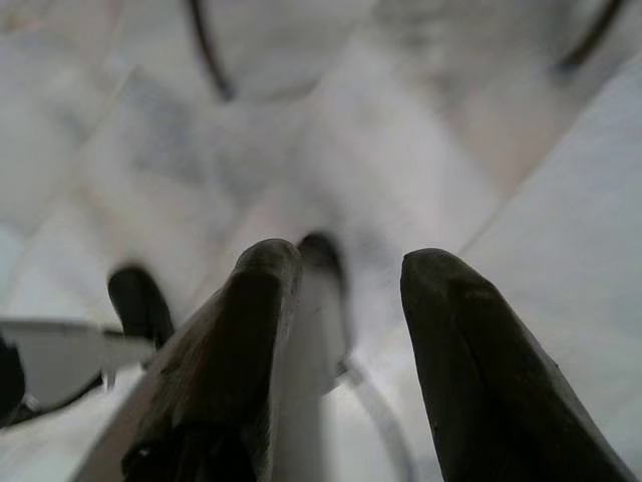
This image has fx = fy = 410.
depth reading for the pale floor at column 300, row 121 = 55.3 centimetres.
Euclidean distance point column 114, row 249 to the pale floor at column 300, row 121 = 36.0 centimetres.
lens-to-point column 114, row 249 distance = 64.3 centimetres.
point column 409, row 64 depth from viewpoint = 52.8 centimetres.
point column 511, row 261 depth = 57.3 centimetres.
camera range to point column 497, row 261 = 57.4 centimetres.
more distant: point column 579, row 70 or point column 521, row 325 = Point column 579, row 70.
